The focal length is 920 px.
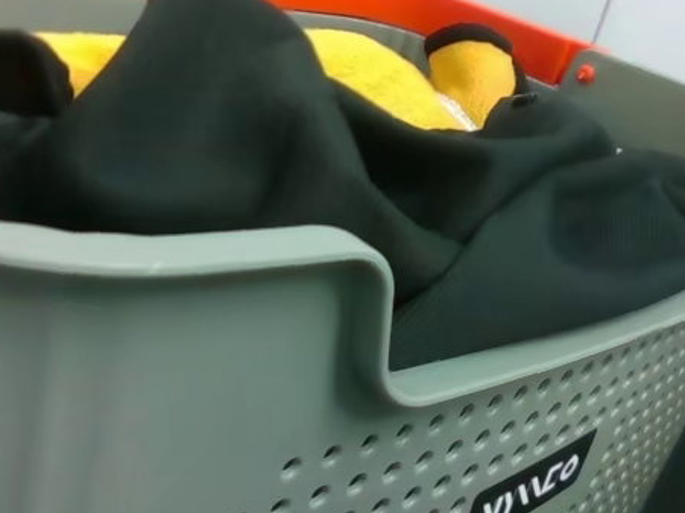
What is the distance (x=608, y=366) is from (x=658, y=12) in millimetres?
448

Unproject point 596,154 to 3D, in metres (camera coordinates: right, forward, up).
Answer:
(0.076, 0.278, 0.031)

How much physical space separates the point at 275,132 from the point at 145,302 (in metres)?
0.068

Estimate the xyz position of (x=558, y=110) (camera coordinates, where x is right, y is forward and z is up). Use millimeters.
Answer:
(66, 285, 45)

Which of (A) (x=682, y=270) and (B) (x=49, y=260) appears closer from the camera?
(B) (x=49, y=260)

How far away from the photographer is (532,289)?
20.5 cm

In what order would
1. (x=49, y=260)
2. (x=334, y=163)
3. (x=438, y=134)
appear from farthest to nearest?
(x=438, y=134) > (x=334, y=163) > (x=49, y=260)

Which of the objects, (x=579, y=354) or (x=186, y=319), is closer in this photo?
(x=186, y=319)

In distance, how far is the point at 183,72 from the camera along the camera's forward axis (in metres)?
0.200

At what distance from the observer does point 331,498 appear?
0.621 feet

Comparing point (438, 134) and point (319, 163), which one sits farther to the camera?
point (438, 134)

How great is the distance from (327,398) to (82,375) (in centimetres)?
5.2

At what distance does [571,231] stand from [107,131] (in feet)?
0.410

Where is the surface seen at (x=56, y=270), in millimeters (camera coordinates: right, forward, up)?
(-36, 117, -2)

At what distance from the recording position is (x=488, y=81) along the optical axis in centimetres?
39.8

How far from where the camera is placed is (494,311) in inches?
7.81

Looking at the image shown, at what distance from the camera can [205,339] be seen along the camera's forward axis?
0.143 metres

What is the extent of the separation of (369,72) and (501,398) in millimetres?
171

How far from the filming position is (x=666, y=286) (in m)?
0.243

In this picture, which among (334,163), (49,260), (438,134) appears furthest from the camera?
(438,134)

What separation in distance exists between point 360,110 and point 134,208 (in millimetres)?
91

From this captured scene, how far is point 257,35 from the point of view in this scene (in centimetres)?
21.7

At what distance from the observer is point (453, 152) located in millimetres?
238
